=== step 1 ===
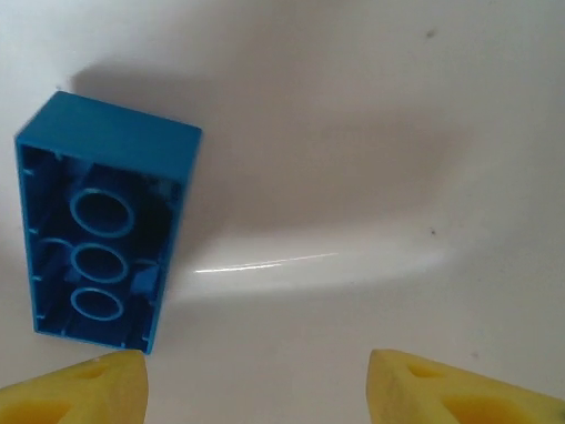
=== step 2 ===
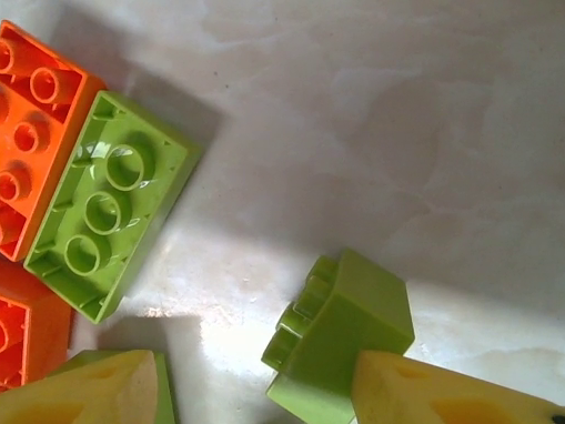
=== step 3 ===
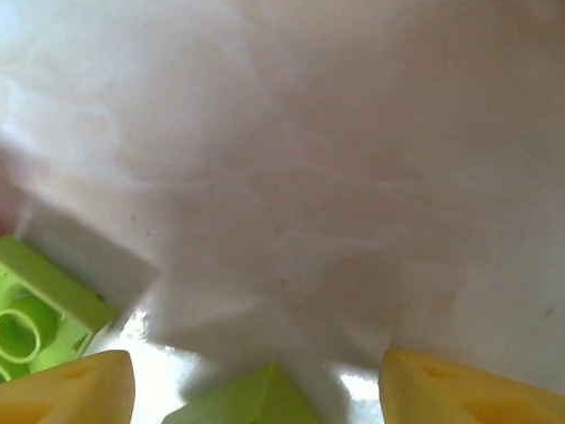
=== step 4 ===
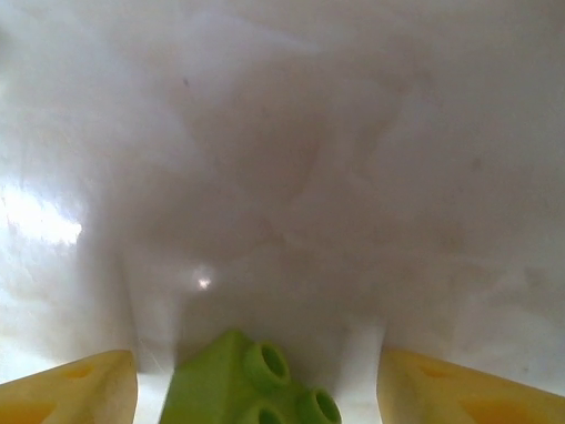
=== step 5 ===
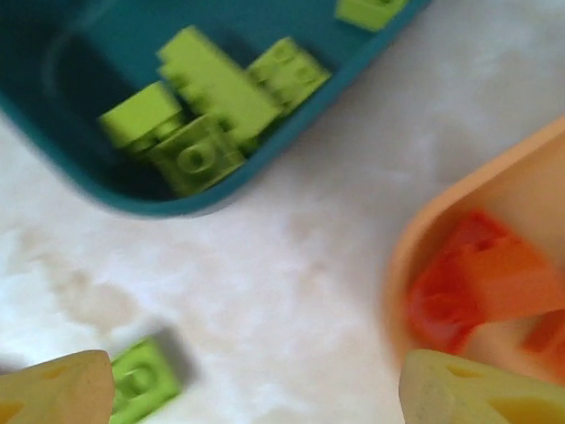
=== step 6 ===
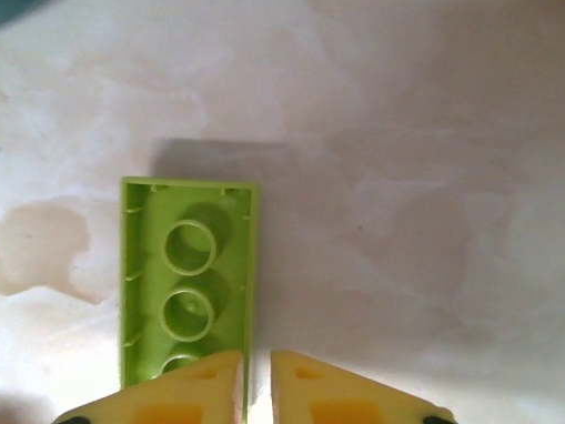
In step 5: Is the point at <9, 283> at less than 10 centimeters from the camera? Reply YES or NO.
NO

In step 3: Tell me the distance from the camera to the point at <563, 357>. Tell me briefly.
Roughly 9 centimeters.

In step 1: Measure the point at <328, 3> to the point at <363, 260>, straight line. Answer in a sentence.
That's roughly 7 centimeters.

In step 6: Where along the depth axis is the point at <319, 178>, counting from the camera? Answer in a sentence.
It's about 11 centimeters away.

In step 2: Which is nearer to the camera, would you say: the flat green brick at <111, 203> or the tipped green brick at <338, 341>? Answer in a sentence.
The tipped green brick is the nearer one.

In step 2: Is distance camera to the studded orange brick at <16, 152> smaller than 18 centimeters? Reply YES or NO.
YES

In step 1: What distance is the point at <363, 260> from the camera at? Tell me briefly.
Roughly 13 centimeters from the viewpoint.

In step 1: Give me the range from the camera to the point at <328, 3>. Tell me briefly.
About 12 centimeters.

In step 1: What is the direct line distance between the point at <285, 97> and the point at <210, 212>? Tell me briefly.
approx 4 centimeters

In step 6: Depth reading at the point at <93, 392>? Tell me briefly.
12 centimeters or so.

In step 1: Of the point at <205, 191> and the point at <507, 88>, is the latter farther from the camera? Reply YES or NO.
NO

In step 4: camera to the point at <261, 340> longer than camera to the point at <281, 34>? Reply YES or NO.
YES

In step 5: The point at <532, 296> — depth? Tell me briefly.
Somewhere near 18 centimeters.

